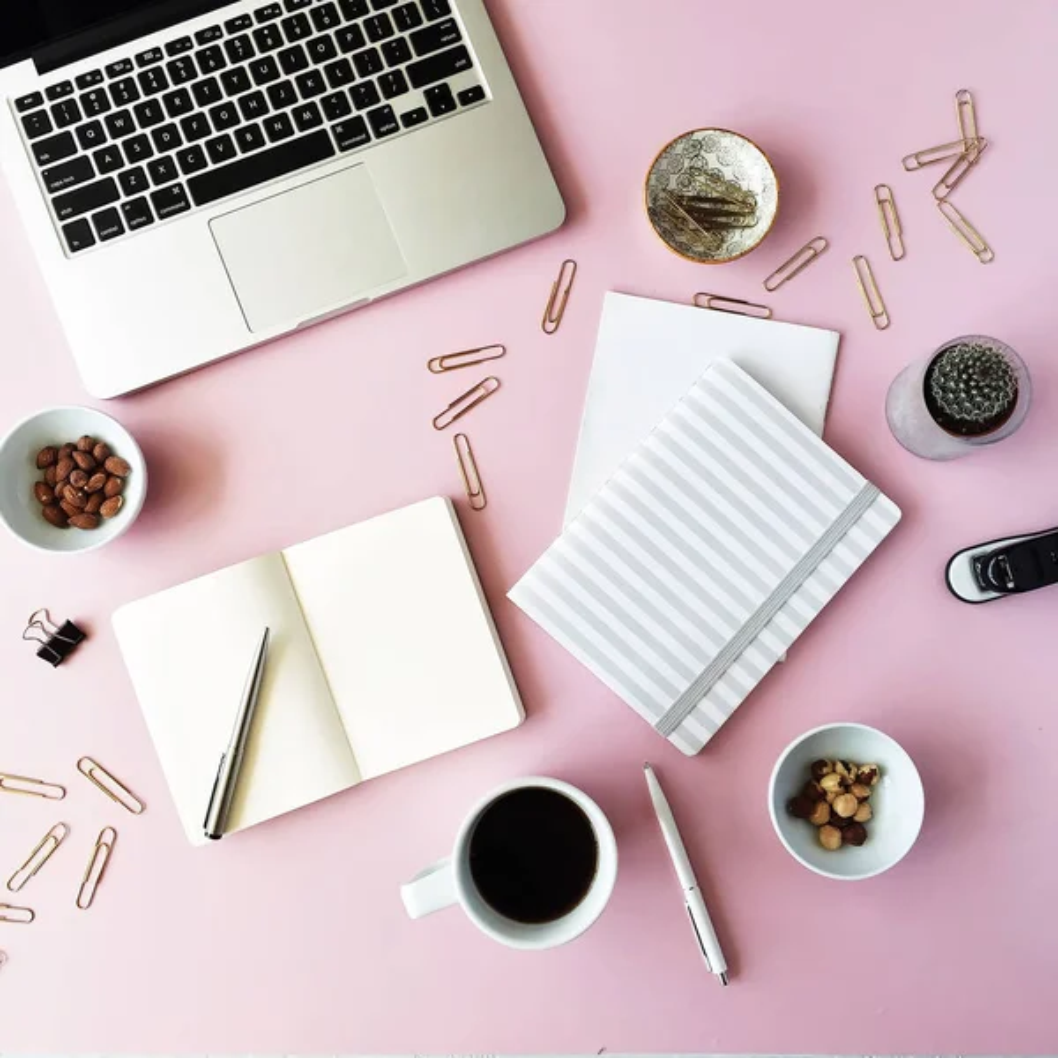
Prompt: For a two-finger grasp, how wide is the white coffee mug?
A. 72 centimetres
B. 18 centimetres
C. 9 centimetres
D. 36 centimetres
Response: C

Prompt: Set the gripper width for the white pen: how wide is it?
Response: 1 centimetre

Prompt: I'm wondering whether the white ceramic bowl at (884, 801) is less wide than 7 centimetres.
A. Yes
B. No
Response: B

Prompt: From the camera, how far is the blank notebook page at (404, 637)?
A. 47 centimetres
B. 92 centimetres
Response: B

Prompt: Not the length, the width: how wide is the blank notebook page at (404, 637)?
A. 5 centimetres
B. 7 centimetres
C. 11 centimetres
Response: C

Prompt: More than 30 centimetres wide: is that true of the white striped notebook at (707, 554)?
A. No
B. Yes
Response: A

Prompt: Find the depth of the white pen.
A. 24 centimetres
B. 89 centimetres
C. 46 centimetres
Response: B

